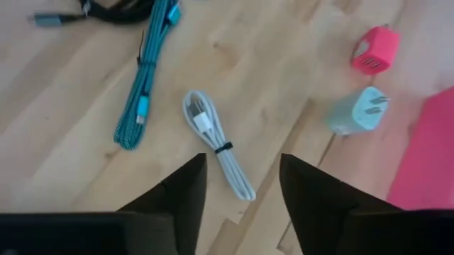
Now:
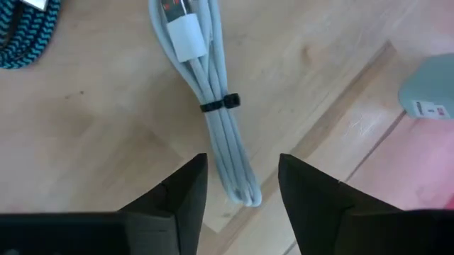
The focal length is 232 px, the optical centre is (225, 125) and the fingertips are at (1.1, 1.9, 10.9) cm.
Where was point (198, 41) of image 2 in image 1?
[207, 122]
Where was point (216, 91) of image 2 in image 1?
[220, 142]
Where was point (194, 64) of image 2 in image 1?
[207, 132]
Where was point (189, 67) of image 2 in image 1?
[205, 134]
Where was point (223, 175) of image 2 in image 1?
[233, 185]
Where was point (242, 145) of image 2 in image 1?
[238, 167]
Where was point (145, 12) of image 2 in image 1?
[181, 114]
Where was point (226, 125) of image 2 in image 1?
[228, 158]
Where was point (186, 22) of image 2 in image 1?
[201, 116]
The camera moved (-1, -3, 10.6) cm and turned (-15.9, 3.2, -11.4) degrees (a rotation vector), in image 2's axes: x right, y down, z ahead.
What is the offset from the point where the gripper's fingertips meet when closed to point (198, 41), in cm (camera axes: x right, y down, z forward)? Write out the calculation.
Match in image 1: (207, 122)
Lens distortion: small
With the camera's turn undone = (207, 122) rotated by (15.9, -3.2, 11.4) degrees = (200, 51)
Parallax in y = 51 - 41 = 10 px
Pixels from centre = 51 - 125 = -74 px
Depth = (focal length × move down - pixels from centre × move ahead) / parallax = (232 × (-3) - (-74) × 10.6) / 10 = (-696 - (-784.4)) / 10 = 88.4 / 10 = 8.8 cm
Right of the camera = (x - centre x) × depth / focal length = (198 - 225) × 8.8 / 232 = -1.0 cm
Down from the camera = (y - centre y) × depth / focal length = (41 - 125) × 8.8 / 232 = -3.2 cm
From the fingertips = (right, down, depth) - fingertips = (-1.0, -3.2, 8.8) - (1.1, 1.9, 10.9) = (-2.1, -5.1, -2.1) cm
Would closing now pinch that exact spot? no
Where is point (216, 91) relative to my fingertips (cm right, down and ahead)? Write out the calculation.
Match in image 1: (220, 142)
Lens distortion: small
With the camera's turn undone = (220, 142) rotated by (15.9, -3.2, 11.4) degrees = (210, 75)
Parallax in y = 75 - 91 = -16 px
Pixels from centre = 75 - 125 = -50 px
Depth = (focal length × move down - pixels from centre × move ahead) / parallax = (232 × (-3) - (-50) × 10.6) / (-16) = (-696 - (-530)) / (-16) = -166 / (-16) = 10.4 cm
Right of the camera = (x - centre x) × depth / focal length = (216 - 225) × 10.4 / 232 = -0.4 cm
Down from the camera = (y - centre y) × depth / focal length = (91 - 125) × 10.4 / 232 = -1.5 cm
From the fingertips = (right, down, depth) - fingertips = (-0.4, -1.5, 10.4) - (1.1, 1.9, 10.9) = (-1.5, -3.4, -0.5) cm
Would closing now pinch that exact spot? no
